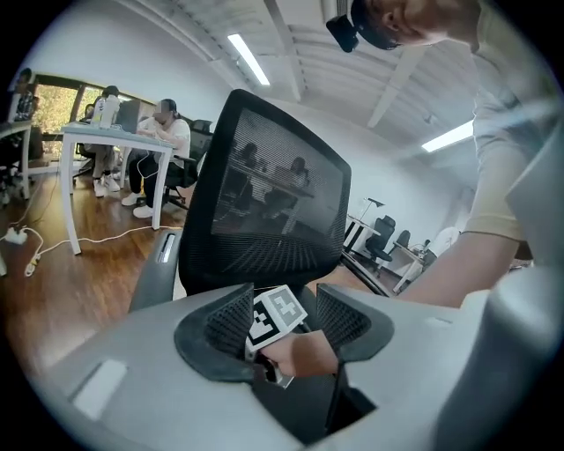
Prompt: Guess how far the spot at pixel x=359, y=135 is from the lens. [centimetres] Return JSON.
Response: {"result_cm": 219.5}

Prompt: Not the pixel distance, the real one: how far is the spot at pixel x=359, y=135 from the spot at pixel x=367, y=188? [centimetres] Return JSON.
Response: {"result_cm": 110.2}

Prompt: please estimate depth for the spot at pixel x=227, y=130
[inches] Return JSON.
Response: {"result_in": 8.4}

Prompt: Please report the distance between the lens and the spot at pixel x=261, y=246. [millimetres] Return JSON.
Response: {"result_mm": 297}

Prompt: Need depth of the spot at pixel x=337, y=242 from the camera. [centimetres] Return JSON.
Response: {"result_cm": 43.0}

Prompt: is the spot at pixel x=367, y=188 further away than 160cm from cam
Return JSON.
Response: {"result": true}

